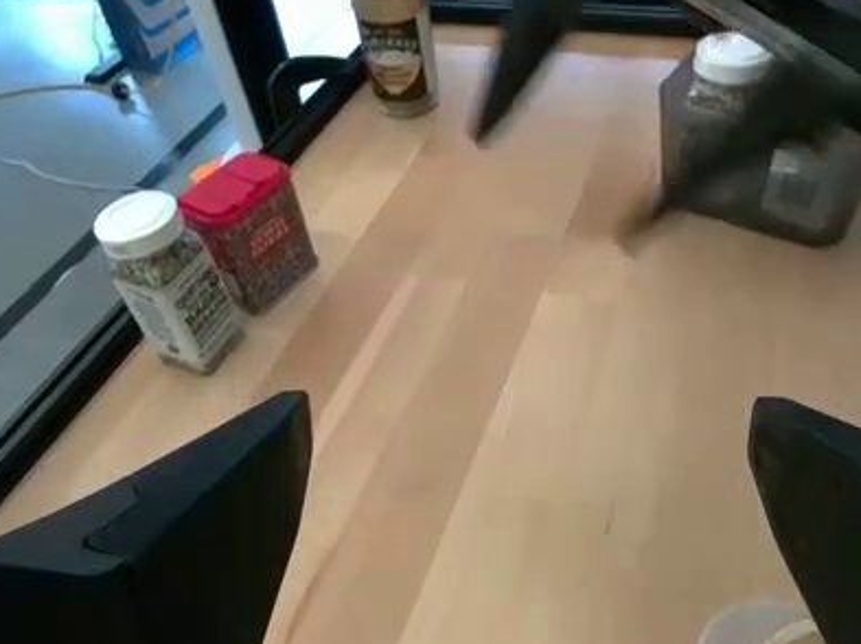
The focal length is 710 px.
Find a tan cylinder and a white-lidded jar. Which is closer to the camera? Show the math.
Tan cylinder: at (391, 5), depth ≈ 55.7 cm
White-lidded jar: at (167, 279), depth ≈ 38.8 cm
Compare the depths: 38.8 < 55.7
Answer: white-lidded jar
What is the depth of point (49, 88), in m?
2.75
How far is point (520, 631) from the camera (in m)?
0.31
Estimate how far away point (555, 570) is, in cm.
32.8
